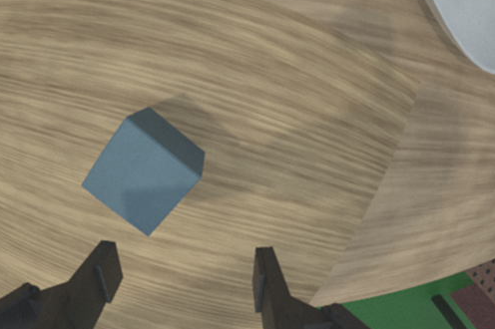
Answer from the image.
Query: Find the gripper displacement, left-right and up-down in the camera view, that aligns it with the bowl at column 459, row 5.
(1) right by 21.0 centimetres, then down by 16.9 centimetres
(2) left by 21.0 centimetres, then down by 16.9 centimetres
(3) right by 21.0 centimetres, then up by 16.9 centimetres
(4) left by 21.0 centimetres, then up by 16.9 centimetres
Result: (3)
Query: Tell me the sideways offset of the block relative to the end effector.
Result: Left by 2.0 centimetres.
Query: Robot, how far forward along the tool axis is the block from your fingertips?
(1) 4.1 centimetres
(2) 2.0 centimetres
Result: (2)
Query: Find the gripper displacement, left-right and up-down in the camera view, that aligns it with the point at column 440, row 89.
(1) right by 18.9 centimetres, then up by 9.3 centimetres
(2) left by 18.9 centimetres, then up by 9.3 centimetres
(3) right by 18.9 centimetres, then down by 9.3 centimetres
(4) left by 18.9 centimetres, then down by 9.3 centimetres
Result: (1)
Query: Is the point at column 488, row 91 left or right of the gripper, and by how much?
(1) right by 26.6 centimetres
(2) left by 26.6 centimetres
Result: (1)
